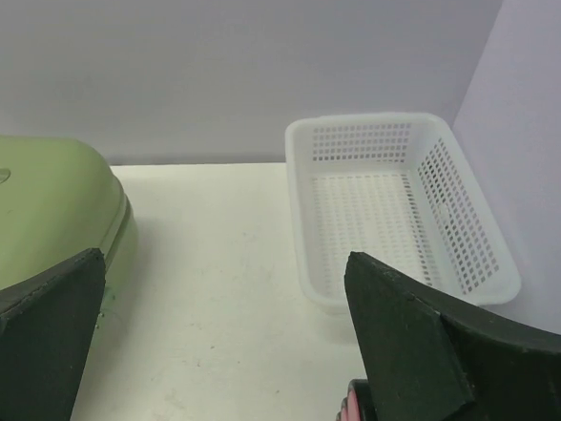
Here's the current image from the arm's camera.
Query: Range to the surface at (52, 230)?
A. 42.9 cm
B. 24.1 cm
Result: A
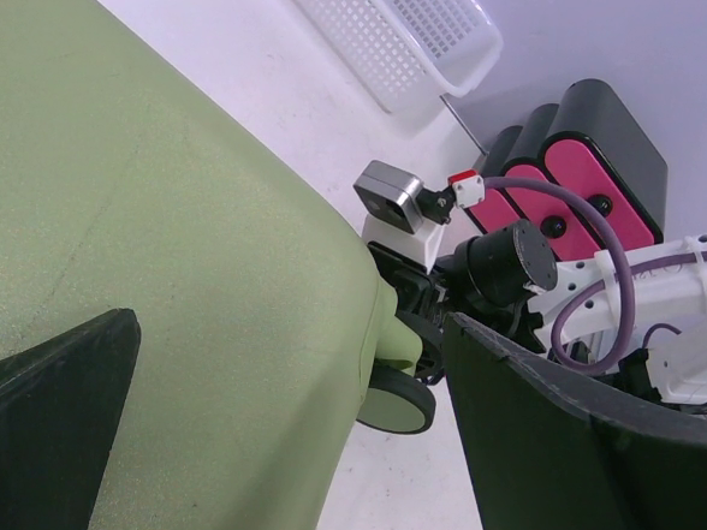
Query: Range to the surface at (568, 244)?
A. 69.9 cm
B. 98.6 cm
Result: A
